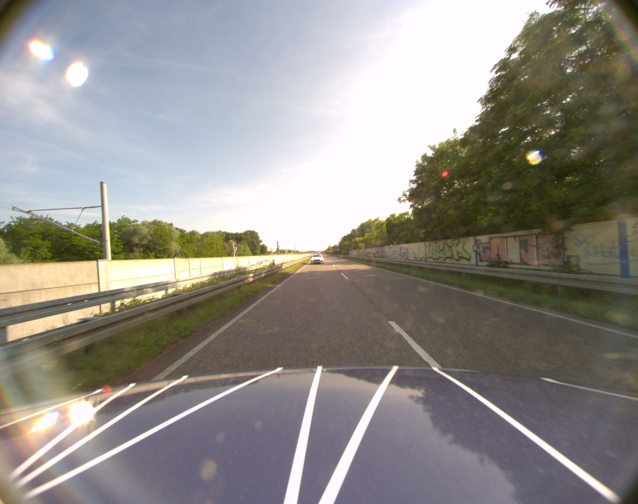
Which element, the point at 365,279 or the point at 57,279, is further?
the point at 365,279

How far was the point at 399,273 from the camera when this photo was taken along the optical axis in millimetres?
15593

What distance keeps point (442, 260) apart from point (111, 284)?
63.3 ft

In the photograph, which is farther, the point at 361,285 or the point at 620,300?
the point at 361,285

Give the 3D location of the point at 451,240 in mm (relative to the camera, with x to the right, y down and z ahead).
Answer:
(9187, -1021, 15731)

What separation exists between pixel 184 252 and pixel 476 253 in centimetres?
7315

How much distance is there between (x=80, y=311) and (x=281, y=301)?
16.2 feet

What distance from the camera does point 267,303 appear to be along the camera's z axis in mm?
7764

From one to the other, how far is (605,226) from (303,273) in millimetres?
15439

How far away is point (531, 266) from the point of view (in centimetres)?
909

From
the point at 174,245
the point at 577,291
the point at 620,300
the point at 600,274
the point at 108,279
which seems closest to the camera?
the point at 620,300

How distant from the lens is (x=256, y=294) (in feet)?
29.7

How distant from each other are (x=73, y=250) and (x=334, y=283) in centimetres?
7154

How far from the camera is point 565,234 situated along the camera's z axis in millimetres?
7627

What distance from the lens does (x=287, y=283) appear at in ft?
41.2

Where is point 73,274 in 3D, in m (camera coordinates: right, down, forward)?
(-10.26, 0.85, 9.31)

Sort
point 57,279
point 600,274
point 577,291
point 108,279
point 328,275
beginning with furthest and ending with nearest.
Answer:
point 328,275, point 108,279, point 57,279, point 600,274, point 577,291

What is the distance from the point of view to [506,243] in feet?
33.7

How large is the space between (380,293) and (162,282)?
13.2m

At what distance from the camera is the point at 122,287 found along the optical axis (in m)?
11.1

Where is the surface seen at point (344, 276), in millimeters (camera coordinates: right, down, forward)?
(1758, 1581, 16396)

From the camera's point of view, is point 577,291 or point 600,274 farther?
point 600,274

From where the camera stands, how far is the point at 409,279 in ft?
43.5
